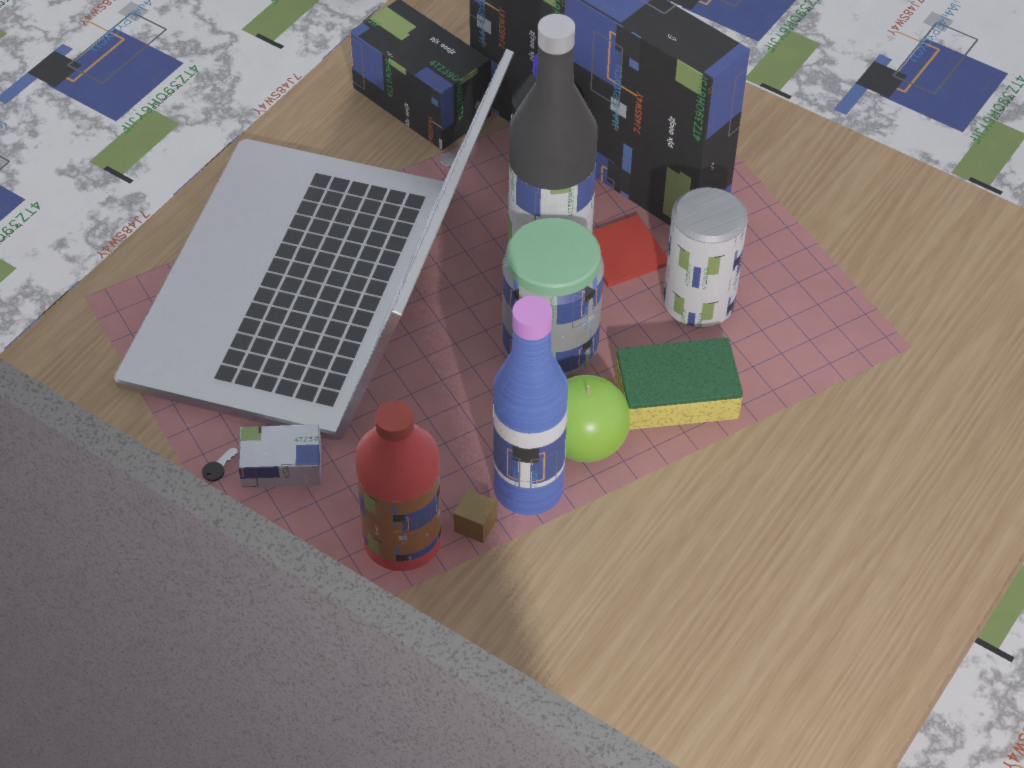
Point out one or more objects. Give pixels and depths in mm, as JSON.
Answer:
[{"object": "box", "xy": [419, 72], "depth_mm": 1875}, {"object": "tile", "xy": [628, 251], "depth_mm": 1827}]

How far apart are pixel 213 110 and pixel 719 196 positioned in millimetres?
1488

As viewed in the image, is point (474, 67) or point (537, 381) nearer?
point (537, 381)

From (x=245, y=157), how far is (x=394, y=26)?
7.70 inches

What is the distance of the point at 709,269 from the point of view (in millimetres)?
1710

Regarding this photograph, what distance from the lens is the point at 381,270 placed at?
180.2 cm

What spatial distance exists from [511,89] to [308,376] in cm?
37.8

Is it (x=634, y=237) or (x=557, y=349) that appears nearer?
(x=557, y=349)

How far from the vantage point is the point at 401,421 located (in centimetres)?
149.9

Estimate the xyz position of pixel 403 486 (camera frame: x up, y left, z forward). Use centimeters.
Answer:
(-8.0, 8.5, 152.1)

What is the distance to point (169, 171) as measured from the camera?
2.946 metres

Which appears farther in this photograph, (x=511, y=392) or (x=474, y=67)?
(x=474, y=67)

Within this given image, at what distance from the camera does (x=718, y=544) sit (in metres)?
1.632

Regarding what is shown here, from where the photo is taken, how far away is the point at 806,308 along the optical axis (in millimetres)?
1793

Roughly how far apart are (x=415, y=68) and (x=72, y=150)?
123.7cm

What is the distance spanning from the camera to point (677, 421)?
1703 mm

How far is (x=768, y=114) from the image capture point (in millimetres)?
1951

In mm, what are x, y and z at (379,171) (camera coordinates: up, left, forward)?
(205, 128, 1882)
